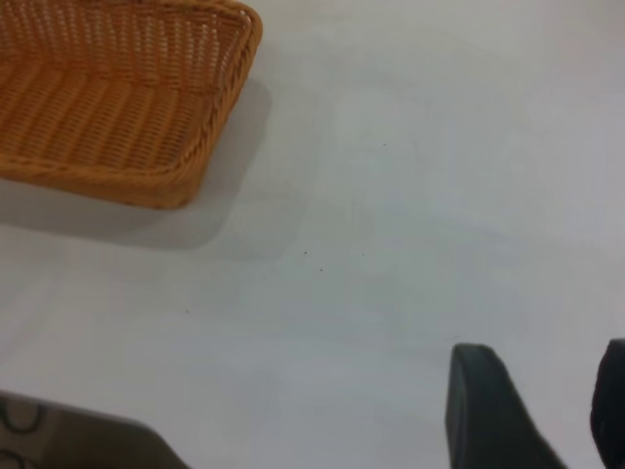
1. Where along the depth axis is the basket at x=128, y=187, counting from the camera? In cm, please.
Approximately 41.9 centimetres.
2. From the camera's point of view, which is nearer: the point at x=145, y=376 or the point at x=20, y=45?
The point at x=145, y=376.
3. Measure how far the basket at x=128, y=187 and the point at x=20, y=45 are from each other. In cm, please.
Approximately 25.5 centimetres.
